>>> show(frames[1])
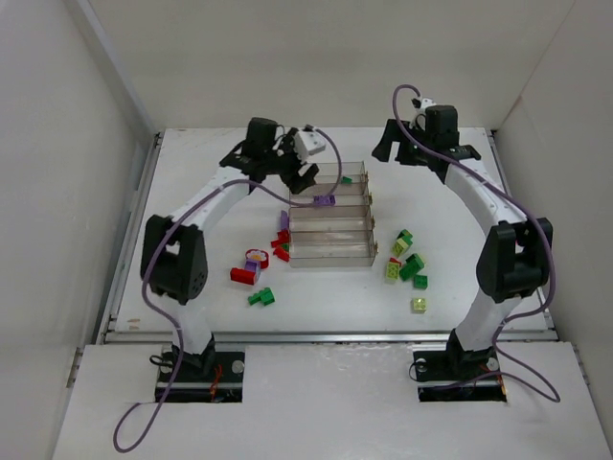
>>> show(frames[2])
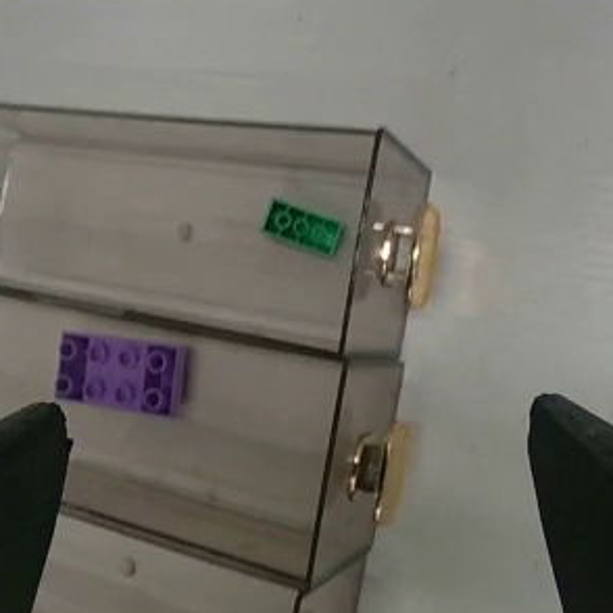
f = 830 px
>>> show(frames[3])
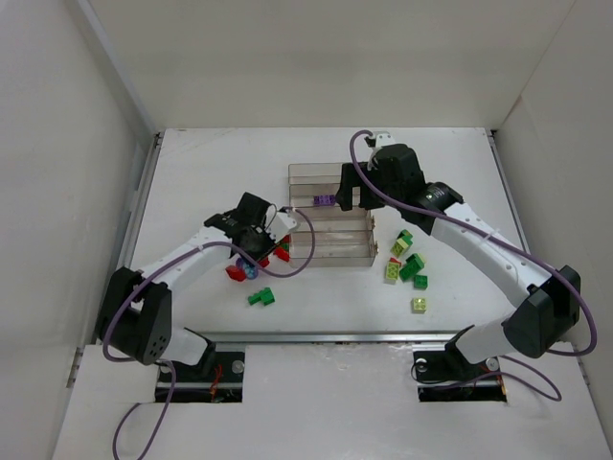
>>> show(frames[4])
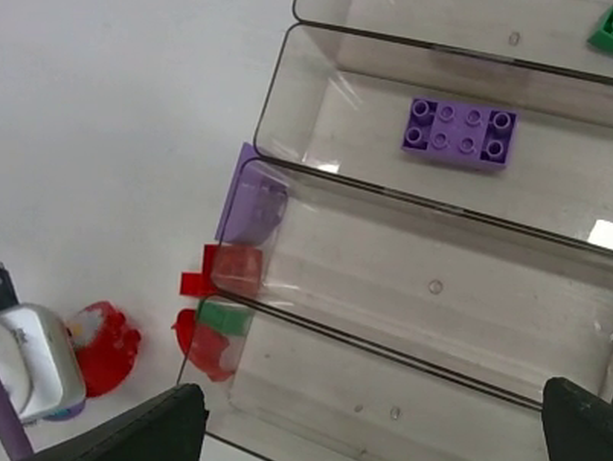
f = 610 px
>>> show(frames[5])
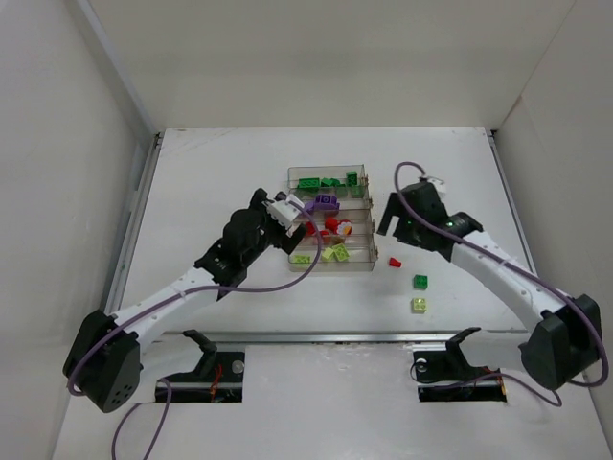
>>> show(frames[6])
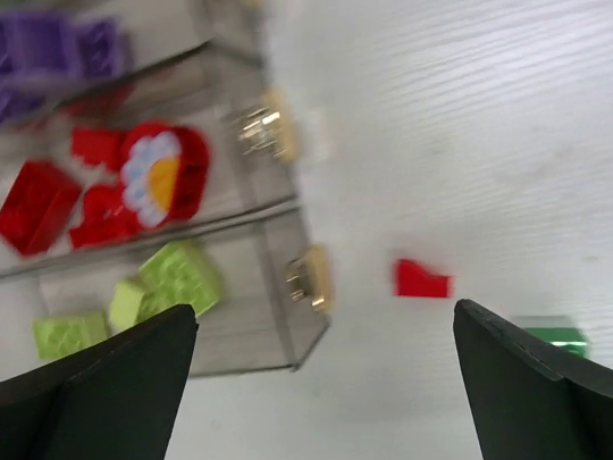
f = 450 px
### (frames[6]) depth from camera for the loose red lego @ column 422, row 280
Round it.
0.25 m

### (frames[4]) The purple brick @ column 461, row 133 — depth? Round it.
0.35 m

